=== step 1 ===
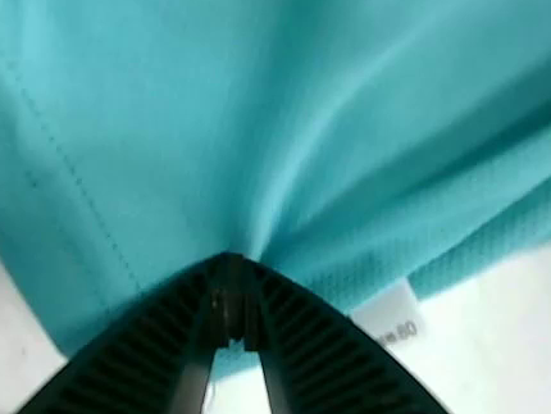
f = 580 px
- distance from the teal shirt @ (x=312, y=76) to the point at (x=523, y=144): 46 millimetres
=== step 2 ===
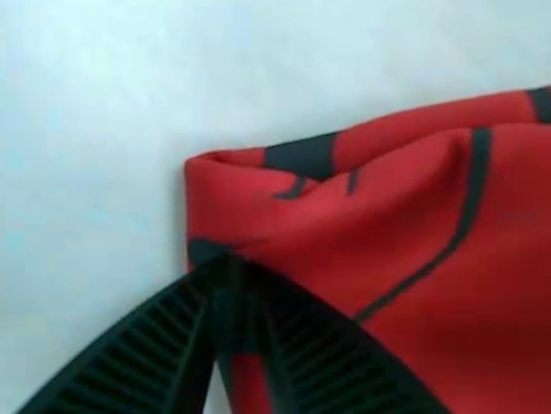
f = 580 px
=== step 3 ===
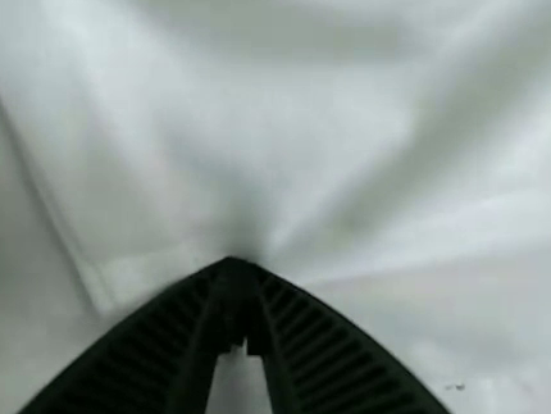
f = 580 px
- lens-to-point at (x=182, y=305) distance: 111 millimetres
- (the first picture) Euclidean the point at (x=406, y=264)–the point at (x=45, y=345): 88 millimetres
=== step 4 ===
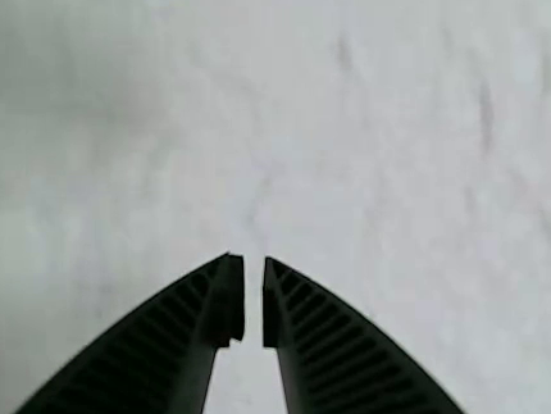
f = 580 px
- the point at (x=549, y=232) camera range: 173 millimetres
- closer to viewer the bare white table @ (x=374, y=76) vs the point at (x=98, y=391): The point at (x=98, y=391)
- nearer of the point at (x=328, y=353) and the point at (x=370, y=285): The point at (x=328, y=353)
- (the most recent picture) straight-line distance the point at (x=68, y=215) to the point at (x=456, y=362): 130 millimetres
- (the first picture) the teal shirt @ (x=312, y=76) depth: 112 millimetres
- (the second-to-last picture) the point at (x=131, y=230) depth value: 123 millimetres
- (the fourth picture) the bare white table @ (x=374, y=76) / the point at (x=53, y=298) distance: 120 millimetres
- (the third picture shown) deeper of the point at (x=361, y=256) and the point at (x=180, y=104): The point at (x=361, y=256)
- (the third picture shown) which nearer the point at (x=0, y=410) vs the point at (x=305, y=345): The point at (x=305, y=345)
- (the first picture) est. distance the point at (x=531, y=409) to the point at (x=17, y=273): 128 millimetres
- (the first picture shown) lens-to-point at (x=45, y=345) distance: 140 millimetres
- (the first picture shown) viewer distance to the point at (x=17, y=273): 128 millimetres
